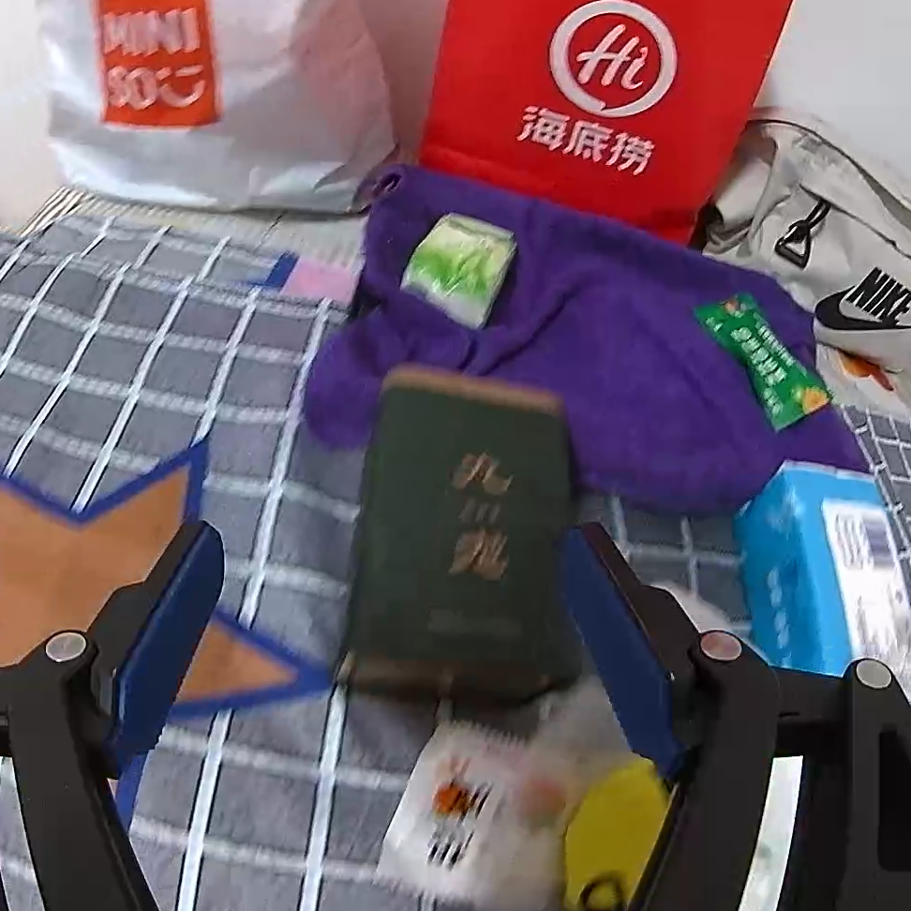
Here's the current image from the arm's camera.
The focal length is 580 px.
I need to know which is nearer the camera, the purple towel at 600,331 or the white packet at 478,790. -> The nearer one is the white packet.
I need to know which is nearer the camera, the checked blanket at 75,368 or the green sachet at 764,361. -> The nearer one is the checked blanket.
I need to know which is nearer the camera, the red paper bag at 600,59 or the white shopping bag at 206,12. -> The nearer one is the white shopping bag.
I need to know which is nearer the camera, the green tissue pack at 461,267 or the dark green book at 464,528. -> The nearer one is the dark green book.
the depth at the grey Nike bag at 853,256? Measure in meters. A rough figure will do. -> Maybe 0.36 m.
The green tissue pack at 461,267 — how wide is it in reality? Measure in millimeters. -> 57 mm wide.
